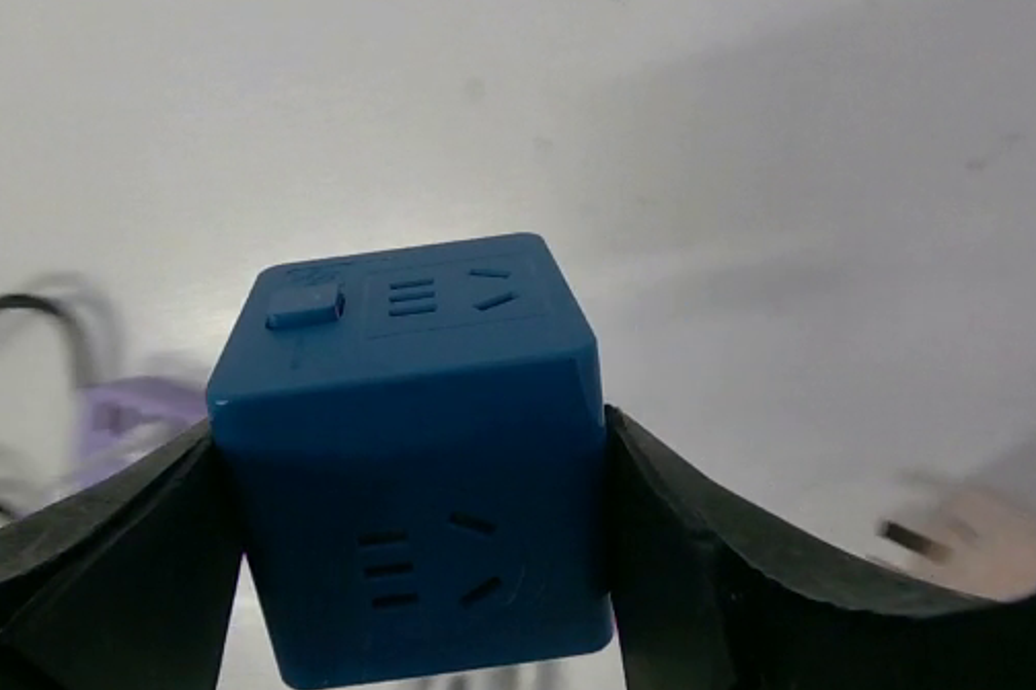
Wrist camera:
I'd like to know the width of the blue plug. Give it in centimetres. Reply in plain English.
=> Measured across, the blue plug comes to 5.6cm.
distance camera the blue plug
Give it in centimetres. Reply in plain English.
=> From the look of it, the blue plug is 11.9cm from the camera.
